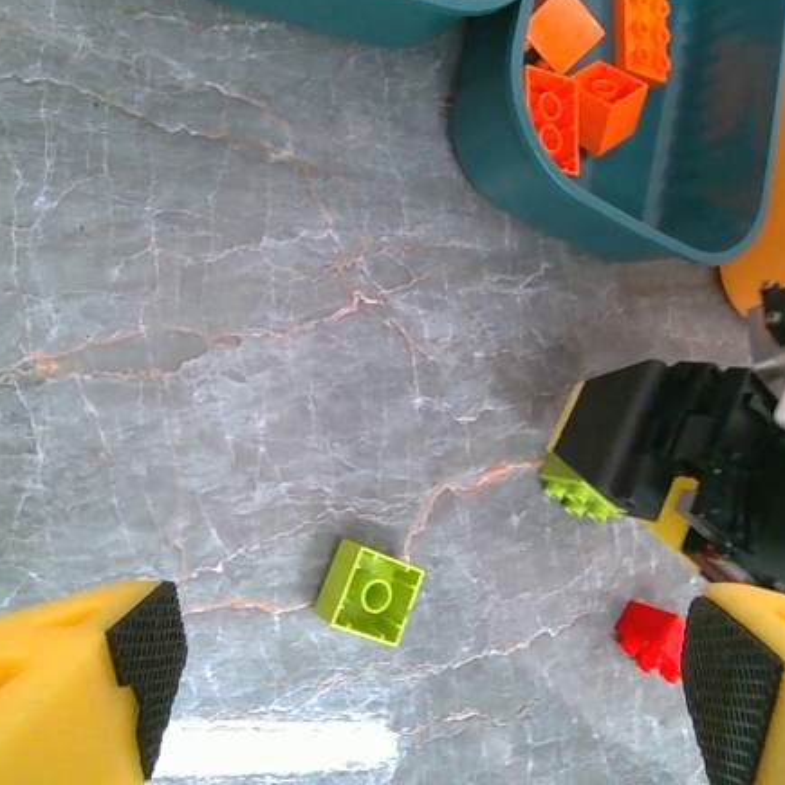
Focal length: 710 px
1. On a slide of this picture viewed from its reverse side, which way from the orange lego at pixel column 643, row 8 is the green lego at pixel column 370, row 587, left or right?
right
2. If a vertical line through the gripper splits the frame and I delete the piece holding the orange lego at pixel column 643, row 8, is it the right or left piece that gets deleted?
right
